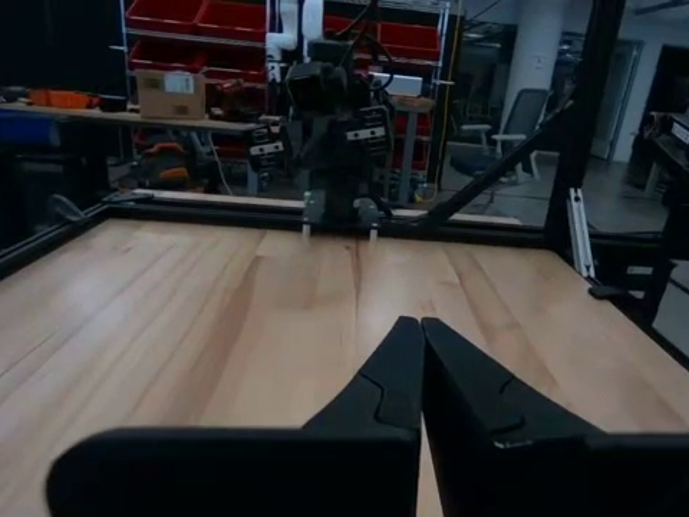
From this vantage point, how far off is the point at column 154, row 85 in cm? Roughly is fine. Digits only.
307
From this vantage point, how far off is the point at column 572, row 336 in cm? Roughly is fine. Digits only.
50
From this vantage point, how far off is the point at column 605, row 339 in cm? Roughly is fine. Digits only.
50
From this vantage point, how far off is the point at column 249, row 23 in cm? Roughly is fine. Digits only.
458
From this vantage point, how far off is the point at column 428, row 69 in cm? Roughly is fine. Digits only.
462
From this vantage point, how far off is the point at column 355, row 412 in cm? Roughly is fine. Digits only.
6
